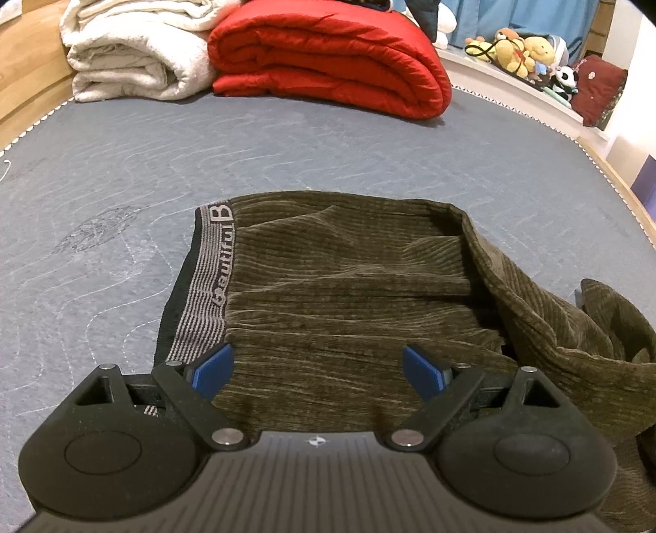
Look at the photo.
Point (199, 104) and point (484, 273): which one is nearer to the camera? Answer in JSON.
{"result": "point (484, 273)"}
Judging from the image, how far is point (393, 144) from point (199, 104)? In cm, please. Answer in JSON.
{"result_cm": 44.1}
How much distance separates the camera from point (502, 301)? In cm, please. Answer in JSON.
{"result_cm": 23.5}
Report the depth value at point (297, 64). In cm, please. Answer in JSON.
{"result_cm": 54.7}
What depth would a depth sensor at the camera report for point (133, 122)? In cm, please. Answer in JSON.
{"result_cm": 50.9}
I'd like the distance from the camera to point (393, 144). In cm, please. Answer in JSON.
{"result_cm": 52.1}
